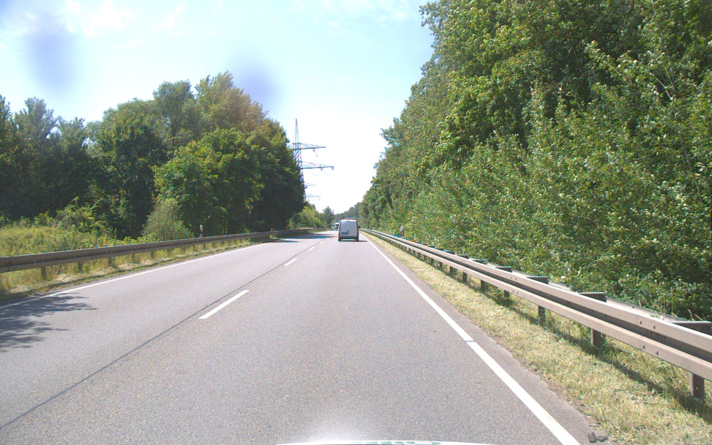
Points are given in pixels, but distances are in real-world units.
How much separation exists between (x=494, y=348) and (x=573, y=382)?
175cm

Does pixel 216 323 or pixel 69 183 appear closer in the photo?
pixel 216 323

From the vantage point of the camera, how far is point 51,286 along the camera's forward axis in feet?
44.8

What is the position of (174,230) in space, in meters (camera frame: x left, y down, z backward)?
(10.85, 0.63, -34.68)

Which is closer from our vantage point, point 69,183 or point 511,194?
point 511,194

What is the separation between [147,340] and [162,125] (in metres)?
59.1

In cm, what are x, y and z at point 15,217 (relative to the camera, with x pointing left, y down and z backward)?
(3036, -11, -5239)

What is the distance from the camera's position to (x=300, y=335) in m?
8.13

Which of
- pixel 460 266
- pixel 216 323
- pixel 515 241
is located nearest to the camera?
pixel 216 323

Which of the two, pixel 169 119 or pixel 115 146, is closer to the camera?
pixel 115 146

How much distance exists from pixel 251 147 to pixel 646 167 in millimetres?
44393

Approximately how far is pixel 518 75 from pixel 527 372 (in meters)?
13.1

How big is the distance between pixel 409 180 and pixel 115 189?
28588 millimetres

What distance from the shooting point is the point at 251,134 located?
202ft

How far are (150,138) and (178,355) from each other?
178 ft

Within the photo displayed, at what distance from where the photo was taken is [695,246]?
872 cm

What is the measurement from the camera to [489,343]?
24.8 feet

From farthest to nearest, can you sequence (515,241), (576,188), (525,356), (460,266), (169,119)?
(169,119) > (515,241) > (460,266) > (576,188) > (525,356)

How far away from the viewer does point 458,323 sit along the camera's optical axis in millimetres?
9037

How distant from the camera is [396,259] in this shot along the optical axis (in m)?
25.1

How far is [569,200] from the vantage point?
11.5 meters

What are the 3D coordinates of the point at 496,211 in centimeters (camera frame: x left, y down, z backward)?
(-411, -20, -1826)

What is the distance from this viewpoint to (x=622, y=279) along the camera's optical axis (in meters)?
9.73
